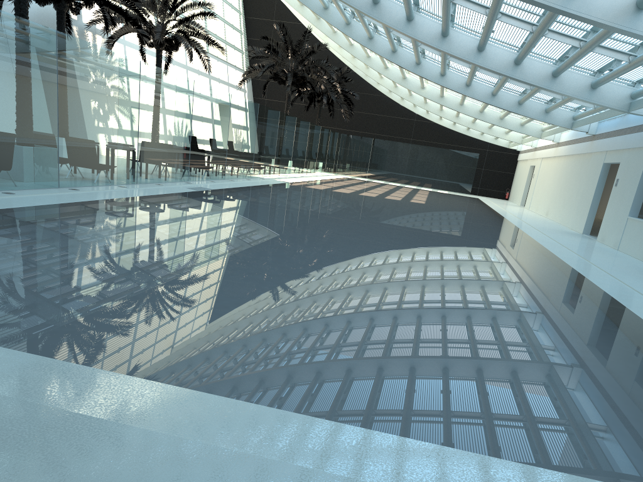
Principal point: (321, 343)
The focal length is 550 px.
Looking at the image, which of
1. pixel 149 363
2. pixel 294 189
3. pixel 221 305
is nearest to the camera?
pixel 149 363

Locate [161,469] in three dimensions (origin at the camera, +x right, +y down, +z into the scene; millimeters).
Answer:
(-675, 531, 2302)

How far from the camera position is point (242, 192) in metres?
15.1

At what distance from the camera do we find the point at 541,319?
237 inches

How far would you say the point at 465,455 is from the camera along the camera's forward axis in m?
2.87

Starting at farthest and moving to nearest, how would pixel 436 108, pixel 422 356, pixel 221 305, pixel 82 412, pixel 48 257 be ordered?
pixel 436 108
pixel 48 257
pixel 221 305
pixel 422 356
pixel 82 412

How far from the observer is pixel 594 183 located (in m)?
17.8

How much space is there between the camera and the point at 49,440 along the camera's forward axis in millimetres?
2385

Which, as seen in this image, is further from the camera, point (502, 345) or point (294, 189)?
point (294, 189)

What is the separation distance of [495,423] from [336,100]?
126 feet

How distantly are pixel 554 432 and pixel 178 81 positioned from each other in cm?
1371

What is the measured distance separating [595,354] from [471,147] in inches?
1392

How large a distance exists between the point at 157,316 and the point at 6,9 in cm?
1789

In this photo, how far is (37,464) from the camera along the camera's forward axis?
221cm

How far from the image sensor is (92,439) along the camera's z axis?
2.44 m

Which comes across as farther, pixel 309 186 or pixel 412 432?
pixel 309 186

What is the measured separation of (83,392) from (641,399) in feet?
12.5

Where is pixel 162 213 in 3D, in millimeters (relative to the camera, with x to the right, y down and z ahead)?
(-2736, -2220, 9409)

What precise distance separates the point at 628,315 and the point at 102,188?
980 cm

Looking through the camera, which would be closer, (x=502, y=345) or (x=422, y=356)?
(x=422, y=356)

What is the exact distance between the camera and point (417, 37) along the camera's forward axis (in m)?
13.7

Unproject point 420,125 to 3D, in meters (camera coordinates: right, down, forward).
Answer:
(6.71, -14.72, 37.13)

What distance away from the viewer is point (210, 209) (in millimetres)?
10880
